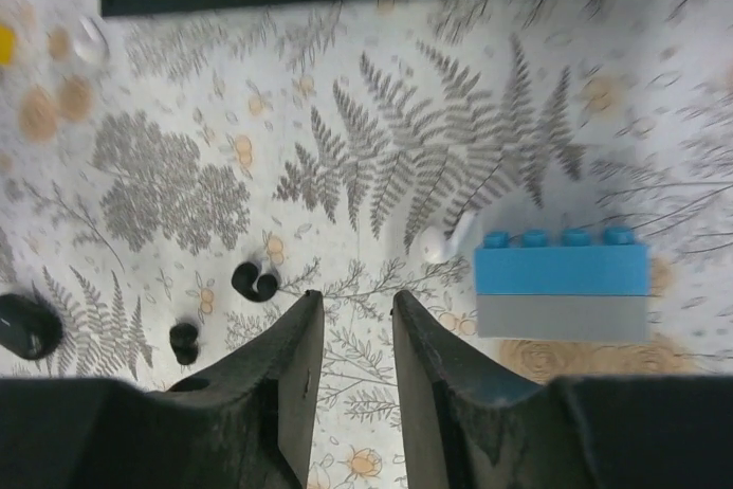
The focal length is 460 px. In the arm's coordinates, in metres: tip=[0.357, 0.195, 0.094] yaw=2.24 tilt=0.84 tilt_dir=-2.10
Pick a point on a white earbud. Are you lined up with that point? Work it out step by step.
White earbud: at (439, 242)
Going straight down, the gripper lands at: (423, 263)
Error right in the picture ≈ 0.008 m
Error up in the picture ≈ 0.010 m
Picture right, in the arm's axes = (cos(yaw), sin(yaw)) = (cos(2.24), sin(2.24)) = (-0.620, 0.784)
Picture up, in the arm's axes = (-sin(yaw), cos(yaw)) = (-0.784, -0.620)
Move = error right * picture right + error up * picture up = 0.008 * (-0.620, 0.784) + 0.010 * (-0.784, -0.620) = (-0.013, 0.000) m
Target = tip + move = (0.357, 0.195) + (-0.013, 0.000) = (0.344, 0.195) m
Length of the move = sqrt((-0.013)^2 + 0.000^2) = 0.013 m
Lined up (within 0.02 m)? 0.013 < 0.02, so yes
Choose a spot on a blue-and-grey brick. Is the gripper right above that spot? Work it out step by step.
Blue-and-grey brick: at (561, 289)
Going straight down, the gripper lands at: (423, 263)
Error right in the picture ≈ 0.062 m
Error up in the picture ≈ -0.004 m
Picture right, in the arm's axes = (cos(yaw), sin(yaw)) = (cos(2.24), sin(2.24)) = (-0.620, 0.784)
Picture up, in the arm's axes = (-sin(yaw), cos(yaw)) = (-0.784, -0.620)
Move = error right * picture right + error up * picture up = 0.062 * (-0.620, 0.784) + (-0.004) * (-0.784, -0.620) = (-0.035, 0.051) m
Target = tip + move = (0.357, 0.195) + (-0.035, 0.051) = (0.322, 0.246) m
Length of the move = sqrt((-0.035)^2 + 0.051^2) = 0.062 m
Lined up (within 0.02 m)? 0.062 >= 0.02, so no
